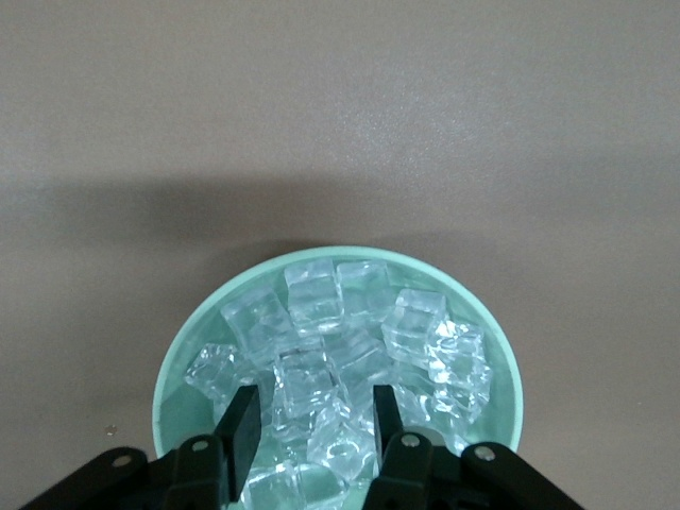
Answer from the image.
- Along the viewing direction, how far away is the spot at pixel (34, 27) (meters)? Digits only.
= 0.166
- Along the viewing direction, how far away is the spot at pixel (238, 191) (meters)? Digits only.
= 0.183
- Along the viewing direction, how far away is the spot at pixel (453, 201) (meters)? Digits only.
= 0.189
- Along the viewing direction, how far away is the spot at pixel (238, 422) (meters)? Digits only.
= 0.130
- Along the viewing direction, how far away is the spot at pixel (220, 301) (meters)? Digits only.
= 0.148
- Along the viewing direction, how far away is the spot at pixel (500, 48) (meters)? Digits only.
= 0.176
